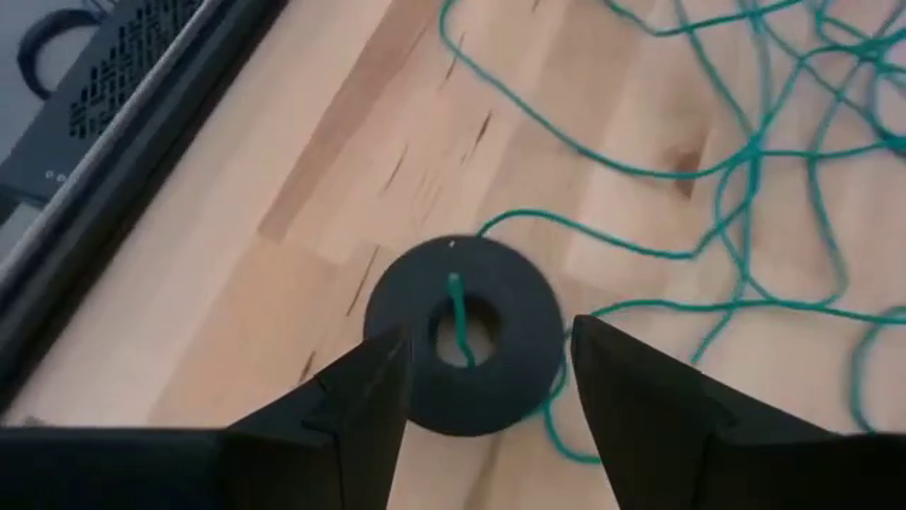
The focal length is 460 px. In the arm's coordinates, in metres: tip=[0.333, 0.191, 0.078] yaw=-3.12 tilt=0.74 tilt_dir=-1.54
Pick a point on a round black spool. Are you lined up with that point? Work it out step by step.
Round black spool: at (463, 336)
Spot straight below the gripper: (489, 367)
Gap right in the image ~ -0.009 m
Gap up in the image ~ 0.011 m
Image right, in the arm's axes = (cos(yaw), sin(yaw)) = (cos(-3.12), sin(-3.12)) = (-1.000, -0.022)
Image up, in the arm's axes = (-sin(yaw), cos(yaw)) = (0.022, -1.000)
Move = gap right * image right + gap up * image up = -0.009 * (-1.000, -0.022) + 0.011 * (0.022, -1.000) = (0.009, -0.011) m
Goal = tip + move = (0.333, 0.191) + (0.009, -0.011) = (0.342, 0.180) m
Length of the move = sqrt(0.009**2 + (-0.011)**2) = 0.014 m
Lined up (within 0.02 m)? 0.014 < 0.02, so yes
